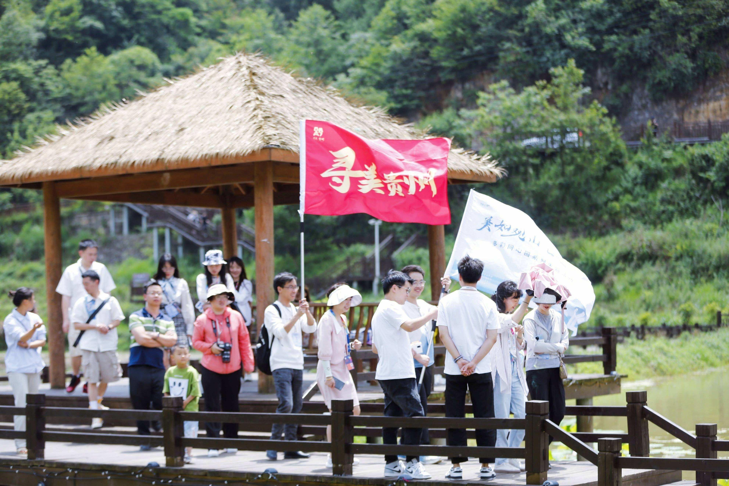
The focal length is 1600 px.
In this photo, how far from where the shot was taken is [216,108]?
21047mm

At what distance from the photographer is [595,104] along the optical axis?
78.6 metres

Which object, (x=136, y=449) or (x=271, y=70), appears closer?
(x=136, y=449)

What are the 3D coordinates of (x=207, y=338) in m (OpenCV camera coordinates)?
(-1.51, 0.92, 15.42)

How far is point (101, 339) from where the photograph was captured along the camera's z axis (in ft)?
58.6

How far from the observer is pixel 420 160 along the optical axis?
16.4 metres

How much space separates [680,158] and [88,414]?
64164 mm

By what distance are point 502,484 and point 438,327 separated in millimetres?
1456

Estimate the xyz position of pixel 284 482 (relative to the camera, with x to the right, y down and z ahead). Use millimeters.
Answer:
(-647, 1939, 12953)

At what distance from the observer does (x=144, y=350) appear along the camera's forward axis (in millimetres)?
16641

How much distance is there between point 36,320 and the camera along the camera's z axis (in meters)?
17.0

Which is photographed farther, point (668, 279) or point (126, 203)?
point (668, 279)

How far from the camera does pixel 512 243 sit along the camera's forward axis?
14.4 meters

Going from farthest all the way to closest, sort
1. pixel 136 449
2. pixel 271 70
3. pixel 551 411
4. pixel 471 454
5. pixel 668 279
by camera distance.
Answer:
pixel 668 279, pixel 271 70, pixel 136 449, pixel 551 411, pixel 471 454

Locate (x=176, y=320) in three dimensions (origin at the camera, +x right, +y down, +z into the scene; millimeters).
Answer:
(-2235, 928, 19047)

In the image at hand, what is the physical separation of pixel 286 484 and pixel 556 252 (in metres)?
3.39

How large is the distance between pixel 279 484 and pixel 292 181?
836 centimetres

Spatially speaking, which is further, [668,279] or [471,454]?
[668,279]

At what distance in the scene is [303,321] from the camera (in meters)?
15.5

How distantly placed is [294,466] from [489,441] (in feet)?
9.03

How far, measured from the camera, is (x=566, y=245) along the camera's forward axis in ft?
257

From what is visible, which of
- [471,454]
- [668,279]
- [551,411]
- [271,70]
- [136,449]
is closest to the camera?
[471,454]

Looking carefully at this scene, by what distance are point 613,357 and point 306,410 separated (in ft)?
23.9
